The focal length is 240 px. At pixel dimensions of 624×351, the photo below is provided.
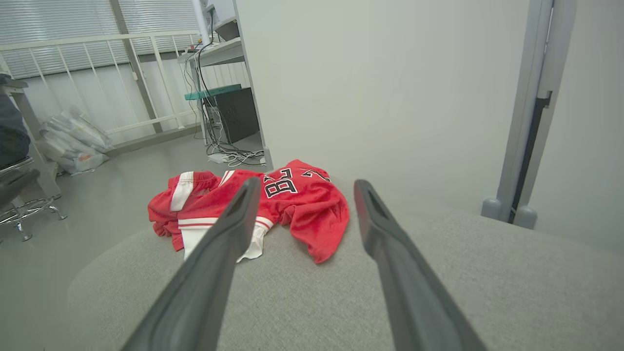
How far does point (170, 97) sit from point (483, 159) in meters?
2.961

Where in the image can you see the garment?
[293, 200]

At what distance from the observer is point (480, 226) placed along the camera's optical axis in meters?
0.338

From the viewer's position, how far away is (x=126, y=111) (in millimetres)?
2481

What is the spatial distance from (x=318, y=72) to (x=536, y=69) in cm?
58.9

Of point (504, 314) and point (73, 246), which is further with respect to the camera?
point (73, 246)

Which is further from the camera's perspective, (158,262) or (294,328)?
(158,262)

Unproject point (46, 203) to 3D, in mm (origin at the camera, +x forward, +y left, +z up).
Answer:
(1603, 1878, -210)

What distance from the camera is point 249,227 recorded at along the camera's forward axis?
0.292 ft

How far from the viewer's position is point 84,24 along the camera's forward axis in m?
2.089

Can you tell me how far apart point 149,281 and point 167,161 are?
7.090ft

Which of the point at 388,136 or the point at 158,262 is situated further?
the point at 388,136

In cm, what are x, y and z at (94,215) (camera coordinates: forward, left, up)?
(147.2, 137.7, -26.6)

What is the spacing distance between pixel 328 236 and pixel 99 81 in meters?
3.043

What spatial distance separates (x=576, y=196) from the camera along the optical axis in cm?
46.9

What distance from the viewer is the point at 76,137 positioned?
214.3 cm

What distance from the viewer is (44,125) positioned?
199.7 centimetres

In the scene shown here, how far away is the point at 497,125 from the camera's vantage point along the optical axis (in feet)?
1.737
